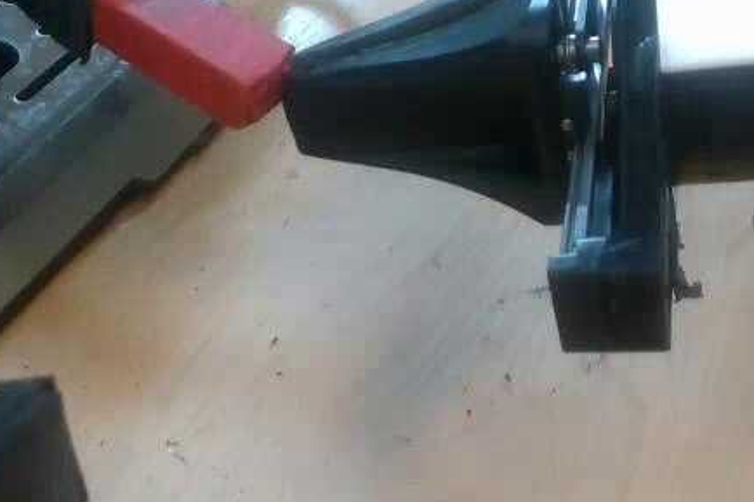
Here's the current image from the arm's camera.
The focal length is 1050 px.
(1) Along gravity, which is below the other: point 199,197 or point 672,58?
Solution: It's point 199,197.
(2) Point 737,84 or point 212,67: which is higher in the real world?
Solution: Point 737,84 is higher.
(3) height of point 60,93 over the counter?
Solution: Its height is 5.6 cm.
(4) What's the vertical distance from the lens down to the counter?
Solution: It's 30.9 cm up.
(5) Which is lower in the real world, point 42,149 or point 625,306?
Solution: Point 42,149 is lower.
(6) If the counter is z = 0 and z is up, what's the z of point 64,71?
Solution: Its height is 5.5 cm.
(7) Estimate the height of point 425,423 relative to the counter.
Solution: Its height is 0.0 cm.
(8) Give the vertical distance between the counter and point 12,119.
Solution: It's 5.5 cm up.
